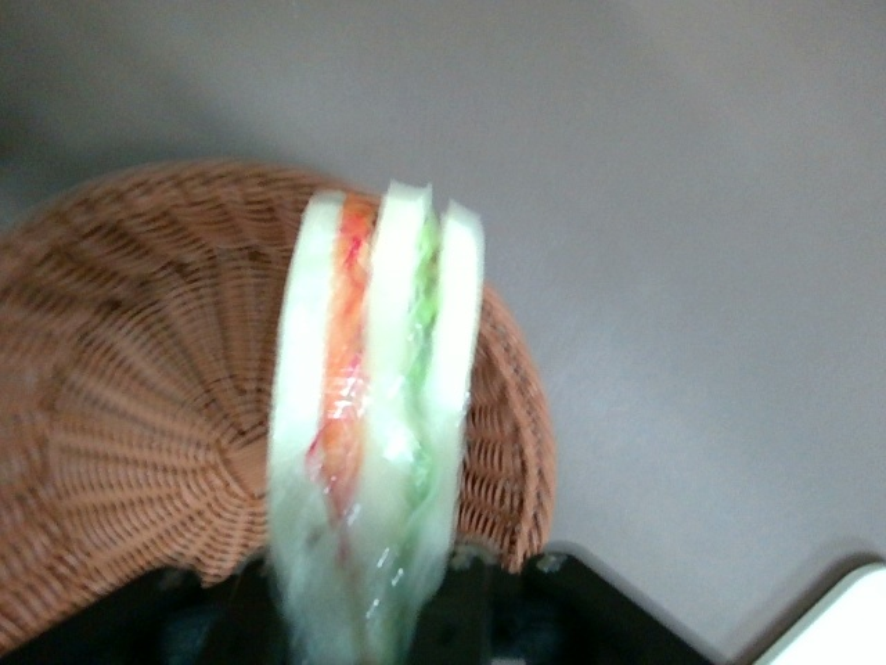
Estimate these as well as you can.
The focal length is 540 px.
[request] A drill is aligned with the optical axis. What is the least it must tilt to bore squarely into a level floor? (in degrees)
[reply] 9
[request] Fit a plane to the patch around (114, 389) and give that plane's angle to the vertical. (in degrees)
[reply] 84
